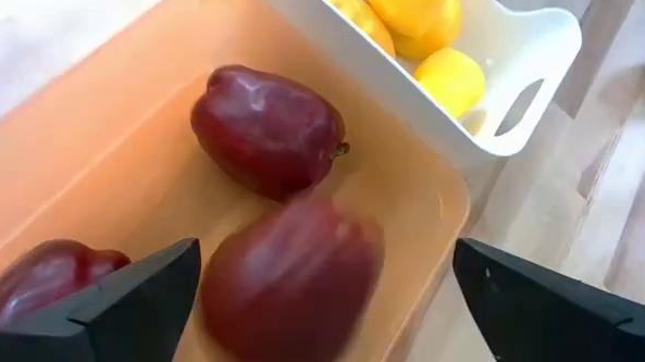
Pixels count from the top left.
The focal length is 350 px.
The lateral correction needed for the orange tray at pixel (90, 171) is to the left.
To be level with the orange tray, the gripper must still advance 9.8 centimetres.
To be in line with the yellow lemon at pixel (450, 76), the fingertips should slide 8.8 centimetres right.
